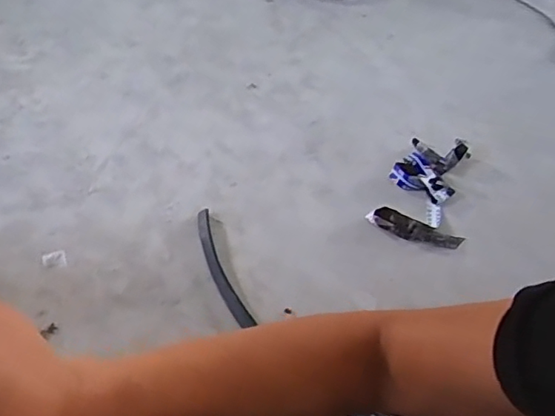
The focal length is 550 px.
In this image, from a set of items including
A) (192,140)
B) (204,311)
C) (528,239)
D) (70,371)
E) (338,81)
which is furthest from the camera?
(338,81)

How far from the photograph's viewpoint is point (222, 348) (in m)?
0.360

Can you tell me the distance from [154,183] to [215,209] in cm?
17.8

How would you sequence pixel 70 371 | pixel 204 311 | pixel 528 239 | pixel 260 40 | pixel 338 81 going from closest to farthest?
pixel 70 371 → pixel 204 311 → pixel 528 239 → pixel 338 81 → pixel 260 40

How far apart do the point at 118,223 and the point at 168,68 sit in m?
0.654

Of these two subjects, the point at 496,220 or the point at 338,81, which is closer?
the point at 496,220

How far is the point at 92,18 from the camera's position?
1.890 m

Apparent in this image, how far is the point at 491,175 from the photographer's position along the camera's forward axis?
4.366 feet

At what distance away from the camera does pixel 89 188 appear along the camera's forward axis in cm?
129.8

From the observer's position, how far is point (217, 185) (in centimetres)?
132.0

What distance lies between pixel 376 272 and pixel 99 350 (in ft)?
1.822

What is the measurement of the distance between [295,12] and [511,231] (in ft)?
3.811

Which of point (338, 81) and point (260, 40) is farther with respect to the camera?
point (260, 40)

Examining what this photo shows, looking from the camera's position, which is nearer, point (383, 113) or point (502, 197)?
point (502, 197)

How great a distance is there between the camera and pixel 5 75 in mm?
1642

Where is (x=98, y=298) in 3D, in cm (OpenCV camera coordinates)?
(-35.0, 17.7, 107.0)

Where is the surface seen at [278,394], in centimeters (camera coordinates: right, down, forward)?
(0.1, 12.5, 36.6)

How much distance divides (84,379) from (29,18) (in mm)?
1981

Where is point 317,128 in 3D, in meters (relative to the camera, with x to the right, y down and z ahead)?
(0.108, -0.215, 1.480)

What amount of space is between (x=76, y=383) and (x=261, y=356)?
115mm

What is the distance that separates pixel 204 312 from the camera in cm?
104.9

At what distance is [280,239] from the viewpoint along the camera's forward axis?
1.180 m

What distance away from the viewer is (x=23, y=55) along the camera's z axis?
1.687 m
